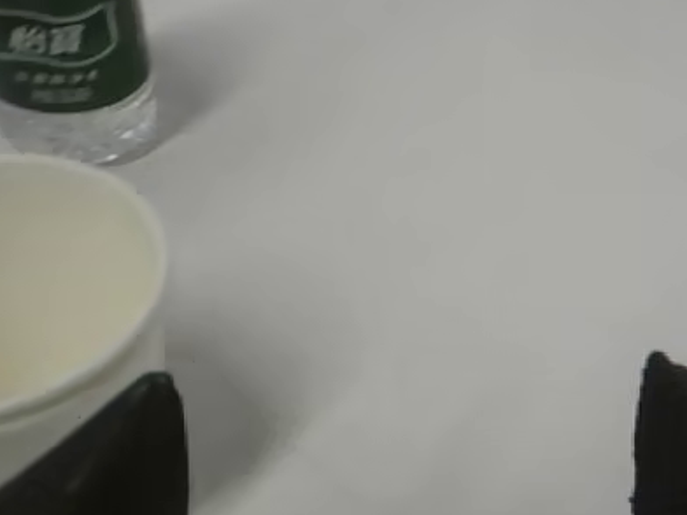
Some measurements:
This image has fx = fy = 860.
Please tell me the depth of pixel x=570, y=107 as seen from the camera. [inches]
15.7 inches
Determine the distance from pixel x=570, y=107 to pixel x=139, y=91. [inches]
7.6 inches
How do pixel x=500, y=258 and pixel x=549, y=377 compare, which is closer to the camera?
pixel x=549, y=377
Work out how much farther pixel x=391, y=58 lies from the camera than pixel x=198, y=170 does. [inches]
2.8 inches
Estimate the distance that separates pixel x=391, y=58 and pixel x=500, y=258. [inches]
5.8 inches
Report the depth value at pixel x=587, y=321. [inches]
11.7 inches
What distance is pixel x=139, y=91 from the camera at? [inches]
13.5 inches
